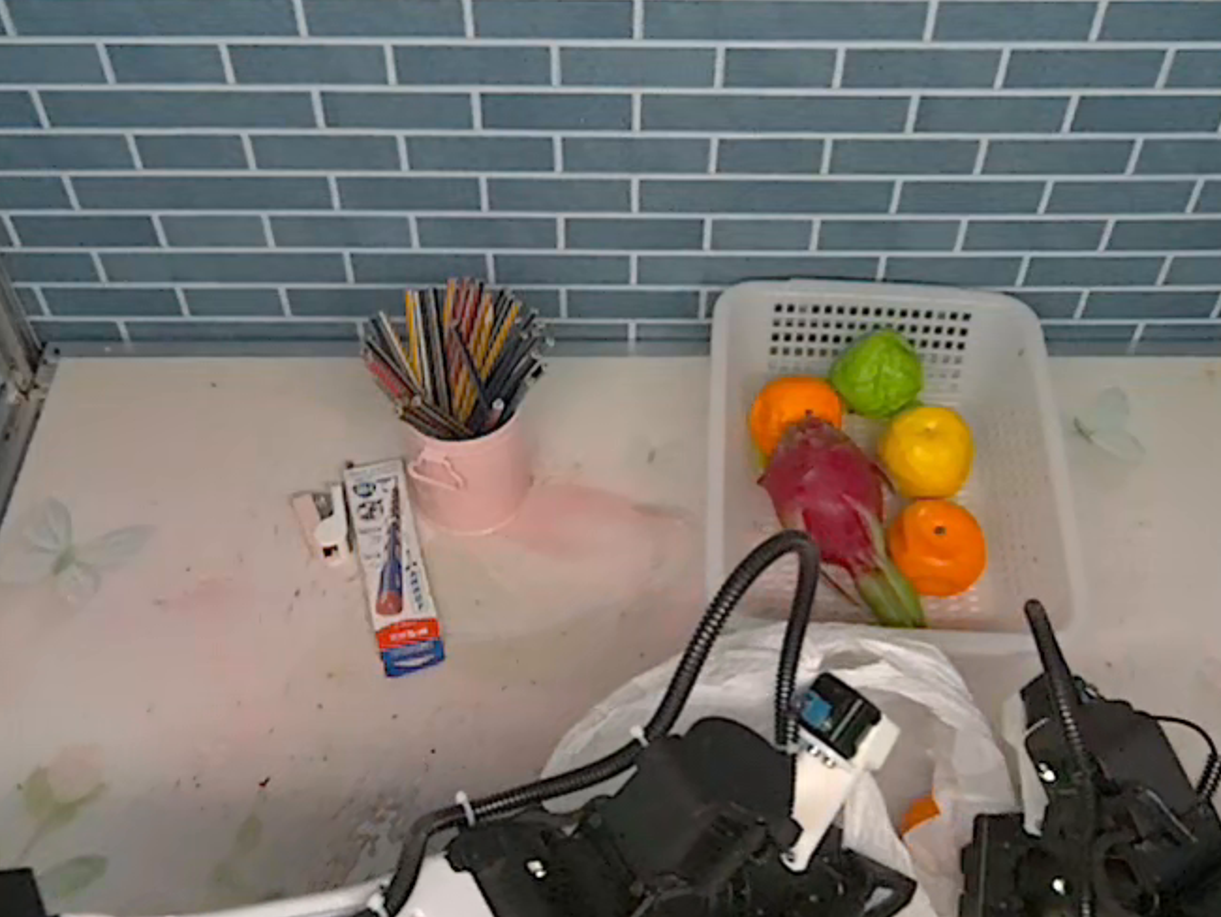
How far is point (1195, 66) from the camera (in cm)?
105.6
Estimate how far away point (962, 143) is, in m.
1.106
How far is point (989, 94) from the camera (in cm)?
107.5
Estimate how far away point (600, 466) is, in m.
1.163
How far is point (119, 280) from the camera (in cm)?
121.2
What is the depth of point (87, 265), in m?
1.205
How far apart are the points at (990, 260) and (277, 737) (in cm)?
71.2
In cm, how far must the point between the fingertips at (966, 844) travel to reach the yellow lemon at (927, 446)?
33.1
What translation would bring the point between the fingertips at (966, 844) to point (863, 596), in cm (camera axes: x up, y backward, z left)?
14.1, -17.1, 3.6
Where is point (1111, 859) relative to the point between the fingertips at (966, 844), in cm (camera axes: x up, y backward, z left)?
5.2, 21.9, -1.4
